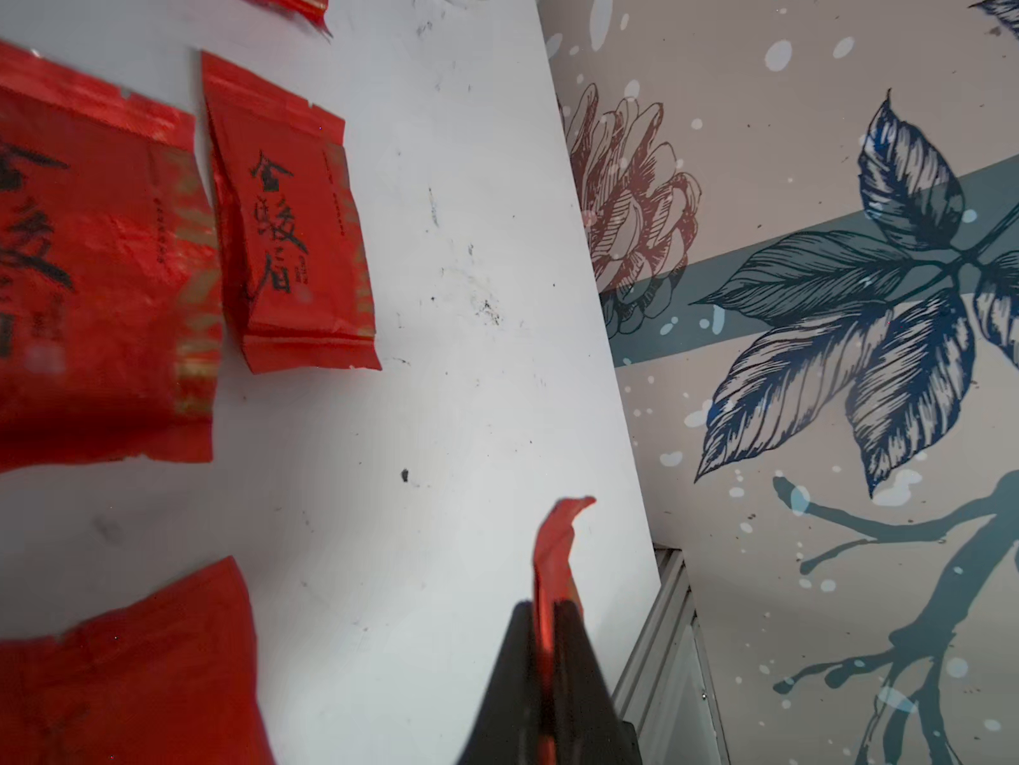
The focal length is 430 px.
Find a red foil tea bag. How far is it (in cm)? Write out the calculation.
Pixel: (297, 288)
Edge pixels: (272, 84), (306, 365)
Size in the image = sqrt((306 - 272)^2 + (365 - 84)^2) = 283 px
Physical size: about 10.4 cm
Depth = focal length * physical size / size in the image = 430 * 10.4 / 283 = 15.8 cm
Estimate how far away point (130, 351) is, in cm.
10.7
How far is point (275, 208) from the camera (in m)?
0.155
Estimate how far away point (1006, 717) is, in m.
0.388
